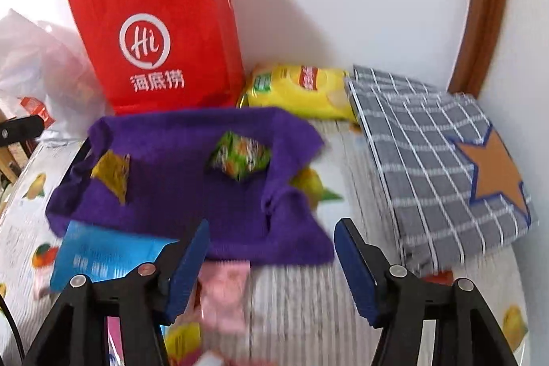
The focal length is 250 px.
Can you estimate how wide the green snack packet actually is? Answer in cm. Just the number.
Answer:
6.3
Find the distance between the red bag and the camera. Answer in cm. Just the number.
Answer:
25.4
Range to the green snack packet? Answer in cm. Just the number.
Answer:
28.0
